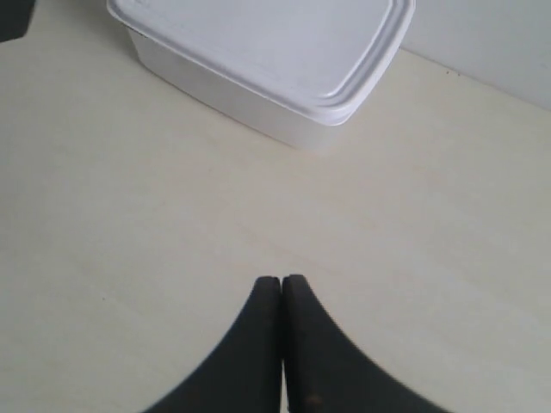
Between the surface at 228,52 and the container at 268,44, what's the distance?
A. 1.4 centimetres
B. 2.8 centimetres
B. 2.8 centimetres
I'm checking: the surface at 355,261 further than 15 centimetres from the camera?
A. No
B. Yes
B. Yes
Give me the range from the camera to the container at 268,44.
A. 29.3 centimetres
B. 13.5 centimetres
A. 29.3 centimetres
